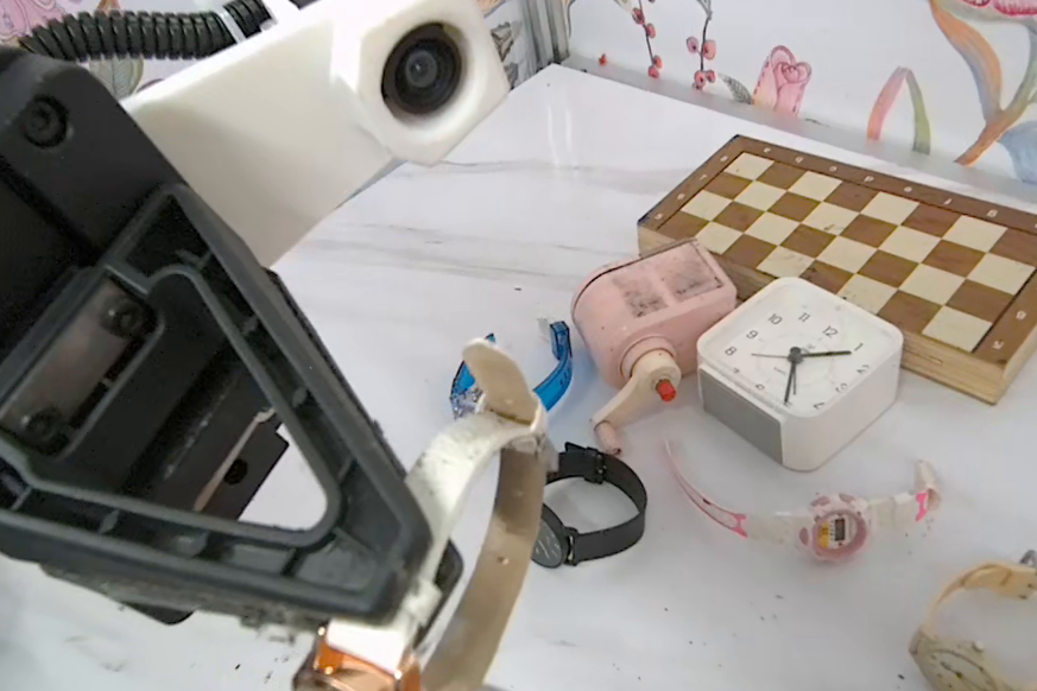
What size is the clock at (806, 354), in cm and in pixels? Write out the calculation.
Physical size ~ 9.7 cm
Opposite edges: (746, 440), (845, 300)
Size in pixels = sqrt((845 - 746)**2 + (440 - 300)**2) = 171 px
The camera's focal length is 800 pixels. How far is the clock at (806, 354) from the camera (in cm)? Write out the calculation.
Depth = focal length * physical size / size in pixels = 800 * 9.7 / 171 = 45.4 cm
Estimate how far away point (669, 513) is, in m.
0.44
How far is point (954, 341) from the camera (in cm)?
43.2
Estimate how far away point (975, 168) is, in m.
0.60
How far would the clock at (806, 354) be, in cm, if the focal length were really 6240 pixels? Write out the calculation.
Depth = focal length * physical size / size in pixels = 6240 * 9.7 / 171 = 354.0 cm
